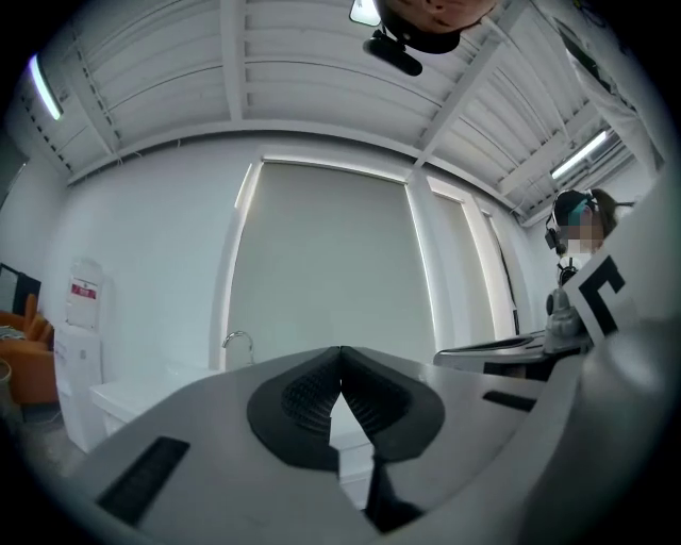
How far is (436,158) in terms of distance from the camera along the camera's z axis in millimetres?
1392

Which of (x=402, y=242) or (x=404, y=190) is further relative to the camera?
(x=404, y=190)

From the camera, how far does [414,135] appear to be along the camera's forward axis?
4.388ft

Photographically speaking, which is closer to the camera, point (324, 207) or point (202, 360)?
point (202, 360)

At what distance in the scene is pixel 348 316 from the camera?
104.1 centimetres

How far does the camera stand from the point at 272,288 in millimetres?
985

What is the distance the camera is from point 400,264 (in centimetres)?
126.9

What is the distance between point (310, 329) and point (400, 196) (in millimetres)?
1533

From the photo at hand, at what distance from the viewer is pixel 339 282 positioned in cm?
110.2

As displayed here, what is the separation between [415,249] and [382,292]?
545 mm

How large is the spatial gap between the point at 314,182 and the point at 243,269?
96.5 cm

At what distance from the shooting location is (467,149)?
1350mm

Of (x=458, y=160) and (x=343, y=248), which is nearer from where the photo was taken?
(x=343, y=248)

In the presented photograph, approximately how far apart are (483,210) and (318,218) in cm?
256.0

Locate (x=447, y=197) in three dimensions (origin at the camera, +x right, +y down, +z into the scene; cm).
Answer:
(138.6, -95.7, 174.5)

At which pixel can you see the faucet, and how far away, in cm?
(237,333), 62.5 cm

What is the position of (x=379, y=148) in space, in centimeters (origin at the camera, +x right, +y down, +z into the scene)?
(43.5, -136.8, 150.5)

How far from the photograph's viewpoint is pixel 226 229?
86.8 centimetres
